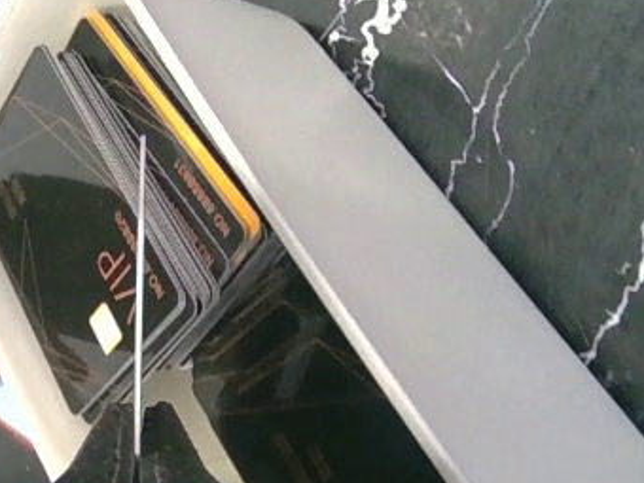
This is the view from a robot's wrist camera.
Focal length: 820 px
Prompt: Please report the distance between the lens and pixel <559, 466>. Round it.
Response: Approximately 16 cm.

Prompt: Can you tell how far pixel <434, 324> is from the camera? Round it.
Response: Approximately 17 cm.

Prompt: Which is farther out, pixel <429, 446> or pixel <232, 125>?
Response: Pixel <232, 125>.

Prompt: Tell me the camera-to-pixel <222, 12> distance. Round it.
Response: Approximately 21 cm.

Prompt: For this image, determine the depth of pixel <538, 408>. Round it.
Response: Approximately 17 cm.

